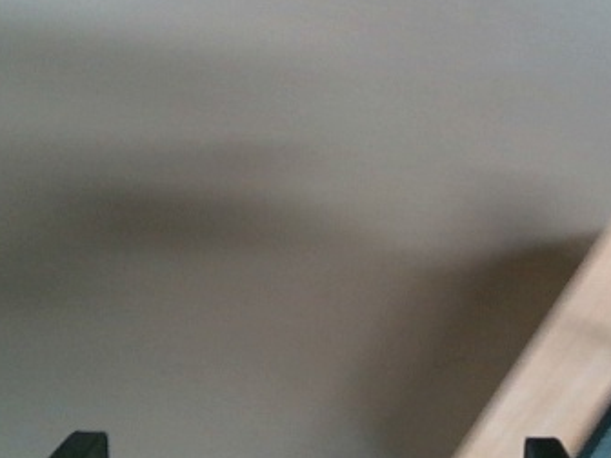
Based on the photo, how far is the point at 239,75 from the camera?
0.422 m

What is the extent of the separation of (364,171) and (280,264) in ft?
0.277

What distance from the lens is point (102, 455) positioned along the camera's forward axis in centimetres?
15.1

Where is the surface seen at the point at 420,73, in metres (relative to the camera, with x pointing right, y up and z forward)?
(0.077, 0.104, 0.462)

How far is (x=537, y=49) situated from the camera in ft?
1.590

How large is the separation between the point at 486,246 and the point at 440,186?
7.1 centimetres

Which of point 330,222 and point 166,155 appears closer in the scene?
point 166,155

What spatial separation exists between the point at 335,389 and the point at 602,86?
308mm

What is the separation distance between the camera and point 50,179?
409 millimetres

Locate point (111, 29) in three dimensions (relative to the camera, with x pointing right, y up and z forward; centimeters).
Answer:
(-10.5, 10.9, 38.9)

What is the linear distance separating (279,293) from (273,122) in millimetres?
121

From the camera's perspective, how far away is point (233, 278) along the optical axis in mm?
475

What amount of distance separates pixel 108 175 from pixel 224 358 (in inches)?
6.10

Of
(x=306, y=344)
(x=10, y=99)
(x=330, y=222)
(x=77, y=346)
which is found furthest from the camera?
(x=306, y=344)

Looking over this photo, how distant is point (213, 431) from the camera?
1.692 ft

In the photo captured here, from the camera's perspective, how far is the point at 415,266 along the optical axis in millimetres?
521

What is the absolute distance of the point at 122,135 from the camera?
0.413 m

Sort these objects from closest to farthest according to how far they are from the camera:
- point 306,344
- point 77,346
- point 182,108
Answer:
1. point 182,108
2. point 77,346
3. point 306,344

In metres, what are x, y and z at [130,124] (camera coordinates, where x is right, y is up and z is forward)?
(-0.100, 0.061, 0.412)

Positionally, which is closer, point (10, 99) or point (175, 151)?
point (10, 99)

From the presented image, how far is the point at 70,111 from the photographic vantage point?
0.398 metres

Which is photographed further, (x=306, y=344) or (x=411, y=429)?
(x=411, y=429)

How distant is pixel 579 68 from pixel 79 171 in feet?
1.163
